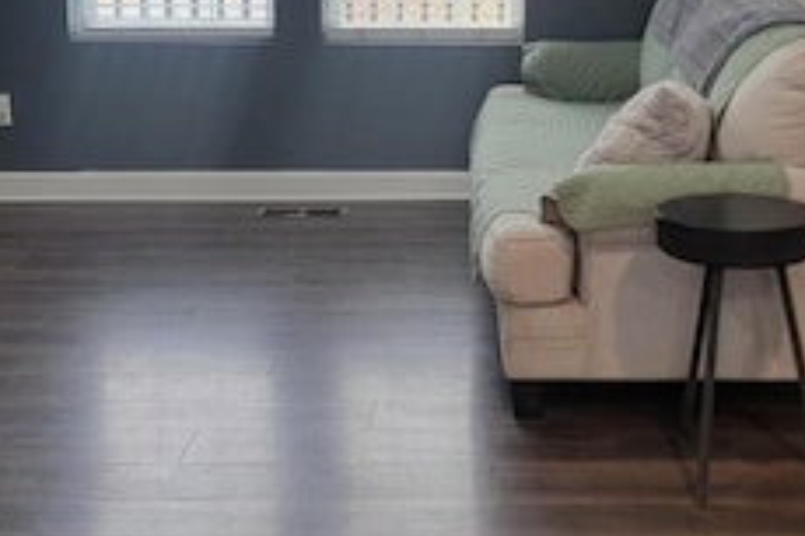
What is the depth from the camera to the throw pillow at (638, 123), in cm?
344.3
